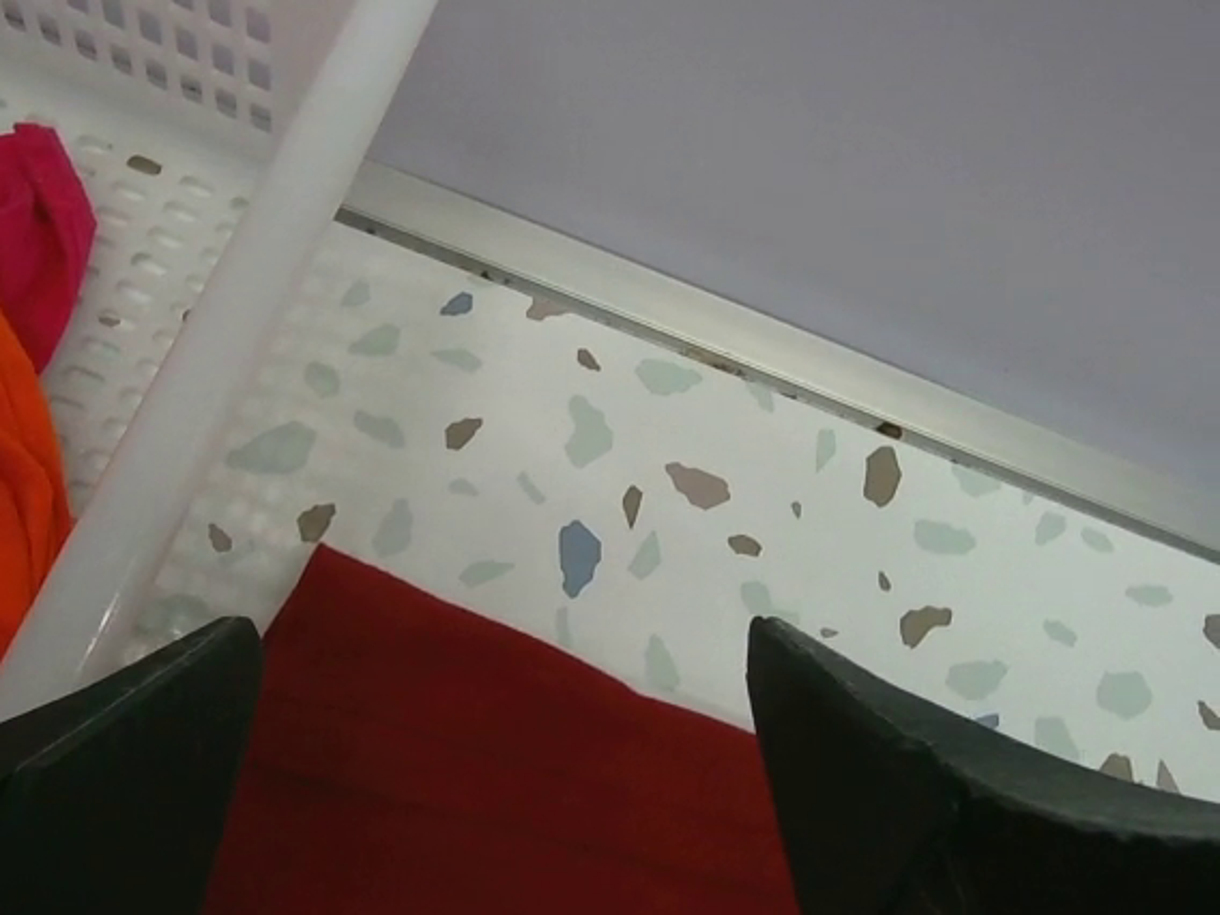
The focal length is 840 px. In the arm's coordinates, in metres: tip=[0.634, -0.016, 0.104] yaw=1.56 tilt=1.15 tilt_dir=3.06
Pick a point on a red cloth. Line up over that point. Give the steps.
Red cloth: pixel (473, 825)
Where the gripper would land: (466, 681)
Offset right in the image ≈ 0.002 m
Offset up in the image ≈ -0.036 m
Image right, in the arm's axes = (cos(yaw), sin(yaw)) = (cos(1.56), sin(1.56)) = (0.011, 1.000)
Image up, in the arm's axes = (-sin(yaw), cos(yaw)) = (-1.000, 0.011)
Move = offset right × image right + offset up × image up = 0.002 × (0.011, 1.000) + (-0.036) × (-1.000, 0.011) = (0.036, 0.002) m
Target = tip + move = (0.634, -0.016) + (0.036, 0.002) = (0.670, -0.014) m
Length of the move = √(0.036² + 0.002²) = 0.036 m
Lined up to begin with (within 0.02 m)? 0.036 ≥ 0.02, so no
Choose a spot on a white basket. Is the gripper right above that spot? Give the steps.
White basket: pixel (177, 84)
Where the gripper would land: (466, 681)
Offset right in the image ≈ -0.088 m
Offset up in the image ≈ 0.159 m
Image right, in the arm's axes = (cos(yaw), sin(yaw)) = (cos(1.56), sin(1.56)) = (0.011, 1.000)
Image up, in the arm's axes = (-sin(yaw), cos(yaw)) = (-1.000, 0.011)
Move = offset right × image right + offset up × image up = -0.088 × (0.011, 1.000) + 0.159 × (-1.000, 0.011) = (-0.160, -0.086) m
Target = tip + move = (0.634, -0.016) + (-0.160, -0.086) = (0.474, -0.102) m
Length of the move = √((-0.160)² + (-0.086)²) = 0.182 m
Lined up (within 0.02 m)? 0.182 ≥ 0.02, so no
